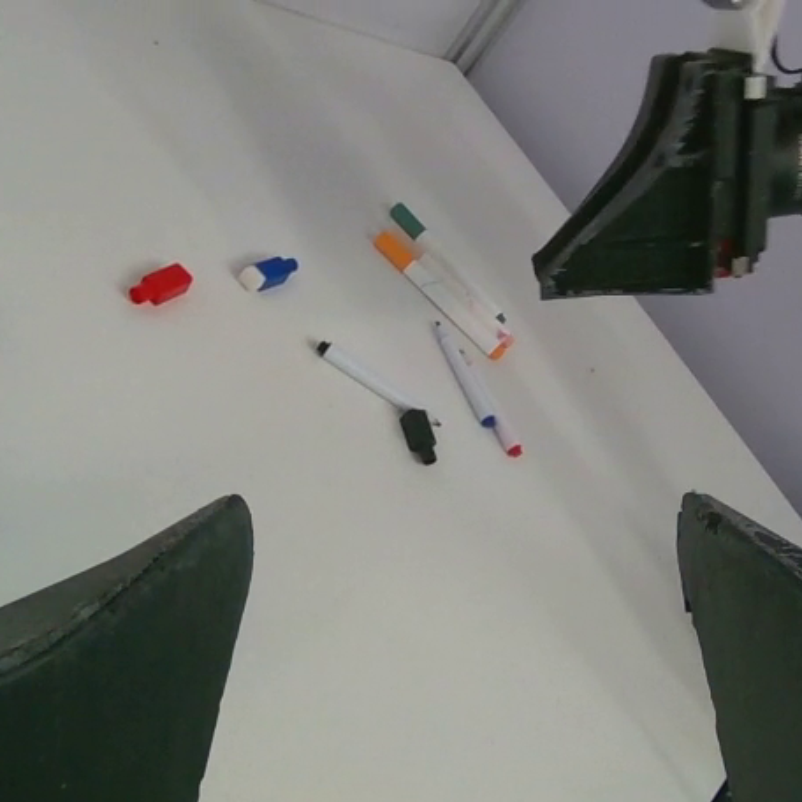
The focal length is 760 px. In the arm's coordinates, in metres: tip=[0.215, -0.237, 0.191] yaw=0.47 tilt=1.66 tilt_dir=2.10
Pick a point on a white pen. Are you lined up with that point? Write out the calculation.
White pen: at (459, 364)
Spot straight below the gripper: (144, 795)
Gap right in the picture ≈ 0.120 m
Gap up in the picture ≈ 0.299 m
Picture right, in the arm's axes = (cos(yaw), sin(yaw)) = (cos(0.47), sin(0.47)) = (0.892, 0.453)
Picture up, in the arm's axes = (-sin(yaw), cos(yaw)) = (-0.453, 0.892)
Move = gap right × picture right + gap up × picture up = 0.120 × (0.892, 0.453) + 0.299 × (-0.453, 0.892) = (-0.028, 0.321) m
Goal = tip + move = (0.215, -0.237) + (-0.028, 0.321) = (0.187, 0.084) m
Length of the move = √((-0.028)² + 0.321²) = 0.322 m
Lined up (within 0.02 m)? 0.322 ≥ 0.02, so no
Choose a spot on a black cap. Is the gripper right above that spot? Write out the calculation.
Black cap: at (414, 421)
Spot straight below the gripper: (144, 795)
Gap right in the picture ≈ 0.086 m
Gap up in the picture ≈ 0.223 m
Picture right, in the arm's axes = (cos(yaw), sin(yaw)) = (cos(0.47), sin(0.47)) = (0.892, 0.453)
Picture up, in the arm's axes = (-sin(yaw), cos(yaw)) = (-0.453, 0.892)
Move = gap right × picture right + gap up × picture up = 0.086 × (0.892, 0.453) + 0.223 × (-0.453, 0.892) = (-0.024, 0.238) m
Goal = tip + move = (0.215, -0.237) + (-0.024, 0.238) = (0.191, 0.001) m
Length of the move = √((-0.024)² + 0.238²) = 0.239 m
Lined up (within 0.02 m)? 0.239 ≥ 0.02, so no
